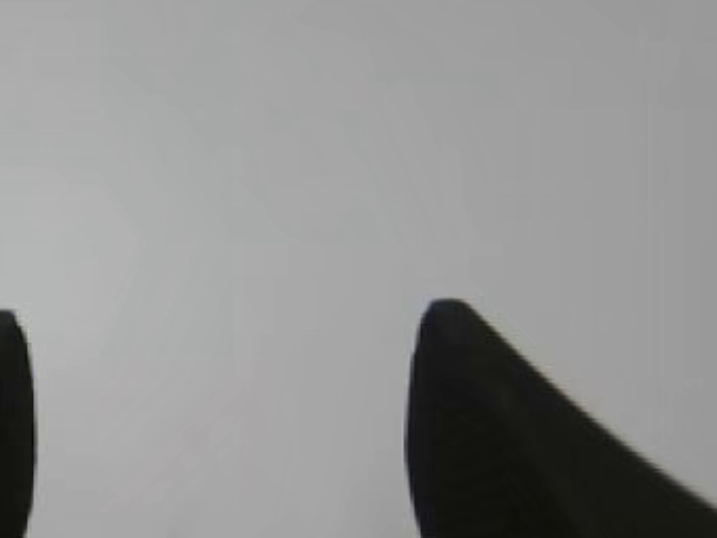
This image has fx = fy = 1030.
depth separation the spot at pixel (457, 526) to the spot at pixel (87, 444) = 0.217 meters
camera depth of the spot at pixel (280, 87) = 0.388 meters
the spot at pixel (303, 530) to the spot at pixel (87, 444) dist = 0.072 meters
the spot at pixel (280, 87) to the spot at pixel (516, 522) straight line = 0.313 meters
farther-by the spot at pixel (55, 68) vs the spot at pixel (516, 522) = 0.287 meters
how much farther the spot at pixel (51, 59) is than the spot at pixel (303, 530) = 0.053 meters
